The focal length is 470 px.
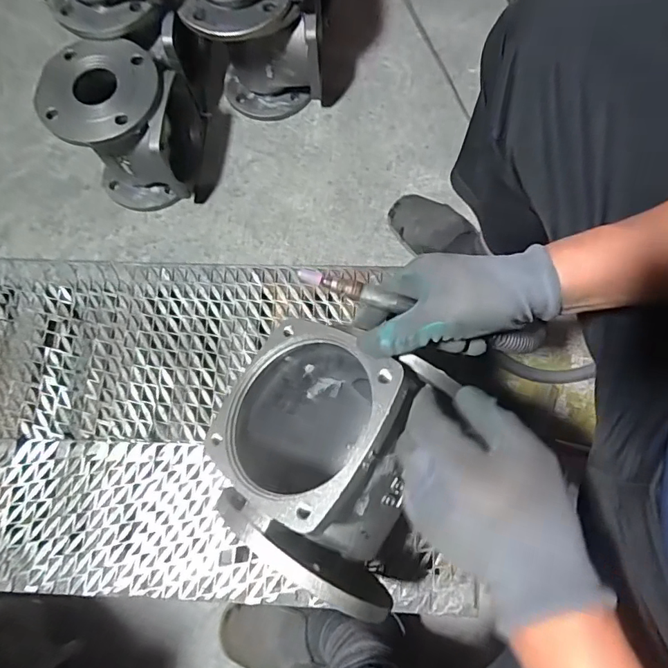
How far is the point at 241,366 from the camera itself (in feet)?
1.906

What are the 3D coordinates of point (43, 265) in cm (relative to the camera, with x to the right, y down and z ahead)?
(-37.8, -8.9, 61.2)

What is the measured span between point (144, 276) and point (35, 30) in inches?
25.57

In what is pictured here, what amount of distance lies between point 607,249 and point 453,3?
0.820 metres

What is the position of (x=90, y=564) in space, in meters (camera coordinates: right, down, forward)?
(-0.274, 0.260, 0.531)

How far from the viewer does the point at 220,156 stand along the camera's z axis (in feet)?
2.815

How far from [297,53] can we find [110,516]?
69.9cm

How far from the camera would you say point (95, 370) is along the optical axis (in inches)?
23.01

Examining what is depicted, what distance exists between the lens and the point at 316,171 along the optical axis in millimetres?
851

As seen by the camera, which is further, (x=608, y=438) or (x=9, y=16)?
(x=9, y=16)

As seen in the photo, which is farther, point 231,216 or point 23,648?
point 231,216

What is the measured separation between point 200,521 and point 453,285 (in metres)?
0.399

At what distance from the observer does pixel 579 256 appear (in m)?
0.332

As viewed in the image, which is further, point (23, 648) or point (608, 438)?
point (23, 648)

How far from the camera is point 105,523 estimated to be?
542 mm

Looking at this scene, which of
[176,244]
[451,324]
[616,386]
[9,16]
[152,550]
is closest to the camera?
[451,324]

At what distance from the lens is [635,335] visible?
367 mm

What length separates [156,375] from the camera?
580 mm

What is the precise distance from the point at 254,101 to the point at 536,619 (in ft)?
2.876

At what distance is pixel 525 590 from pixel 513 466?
0.067 m

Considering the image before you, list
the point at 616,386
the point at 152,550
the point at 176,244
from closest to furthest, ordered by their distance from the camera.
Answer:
1. the point at 616,386
2. the point at 152,550
3. the point at 176,244

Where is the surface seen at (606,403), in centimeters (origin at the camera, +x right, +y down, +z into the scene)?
(23.5, 6.0, 40.7)

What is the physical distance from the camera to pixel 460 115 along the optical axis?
860mm
